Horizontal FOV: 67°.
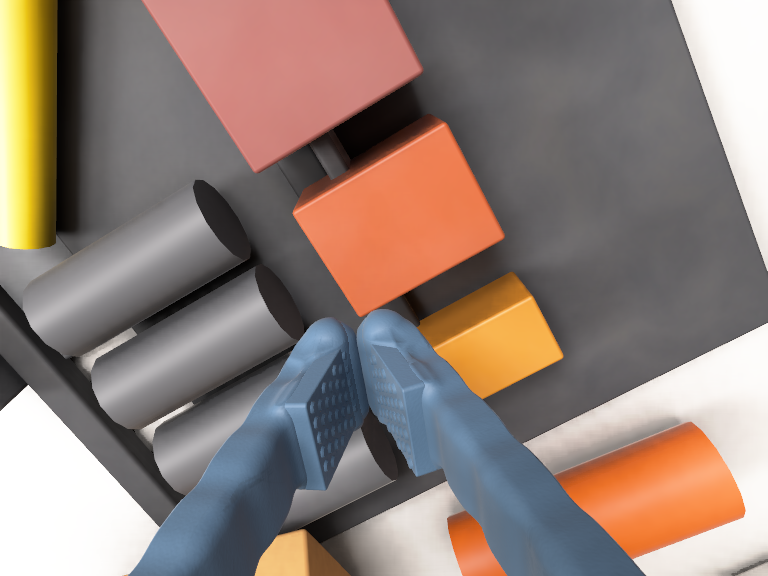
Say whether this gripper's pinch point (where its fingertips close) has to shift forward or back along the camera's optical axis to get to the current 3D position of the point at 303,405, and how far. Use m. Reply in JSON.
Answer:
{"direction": "back", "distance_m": 0.042}

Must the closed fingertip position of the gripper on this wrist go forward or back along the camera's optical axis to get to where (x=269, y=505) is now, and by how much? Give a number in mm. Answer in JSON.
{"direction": "back", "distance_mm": 53}

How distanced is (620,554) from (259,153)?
5.58 inches

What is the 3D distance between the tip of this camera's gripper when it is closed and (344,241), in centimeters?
4.7

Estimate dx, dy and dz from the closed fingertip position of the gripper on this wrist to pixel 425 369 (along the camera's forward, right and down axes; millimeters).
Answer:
(-35, 16, -2)

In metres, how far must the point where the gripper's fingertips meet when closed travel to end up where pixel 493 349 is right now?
0.078

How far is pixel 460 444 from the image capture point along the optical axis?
11.7cm

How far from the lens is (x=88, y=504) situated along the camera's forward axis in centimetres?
30.4

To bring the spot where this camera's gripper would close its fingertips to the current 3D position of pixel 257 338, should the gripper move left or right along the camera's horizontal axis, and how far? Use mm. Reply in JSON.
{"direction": "left", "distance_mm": 42}

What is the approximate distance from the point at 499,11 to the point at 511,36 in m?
0.010

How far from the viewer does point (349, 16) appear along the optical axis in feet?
0.540

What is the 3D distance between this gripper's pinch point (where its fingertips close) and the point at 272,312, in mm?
62

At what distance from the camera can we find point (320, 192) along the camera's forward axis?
201 millimetres

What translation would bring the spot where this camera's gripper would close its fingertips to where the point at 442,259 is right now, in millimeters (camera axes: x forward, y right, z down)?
(30, 27, -32)

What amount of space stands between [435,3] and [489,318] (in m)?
0.122

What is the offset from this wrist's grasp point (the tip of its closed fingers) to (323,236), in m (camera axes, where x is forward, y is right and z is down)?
(0.026, -0.015, -0.039)

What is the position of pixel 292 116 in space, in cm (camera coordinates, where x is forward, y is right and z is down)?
(17.3, -2.7, -5.1)

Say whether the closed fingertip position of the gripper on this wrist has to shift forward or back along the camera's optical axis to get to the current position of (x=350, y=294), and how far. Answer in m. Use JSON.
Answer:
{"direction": "forward", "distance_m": 0.033}

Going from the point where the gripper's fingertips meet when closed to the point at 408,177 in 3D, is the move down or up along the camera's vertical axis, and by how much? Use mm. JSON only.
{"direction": "up", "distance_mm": 59}

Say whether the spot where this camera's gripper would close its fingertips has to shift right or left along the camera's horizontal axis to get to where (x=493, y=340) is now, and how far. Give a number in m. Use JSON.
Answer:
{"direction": "right", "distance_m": 0.050}
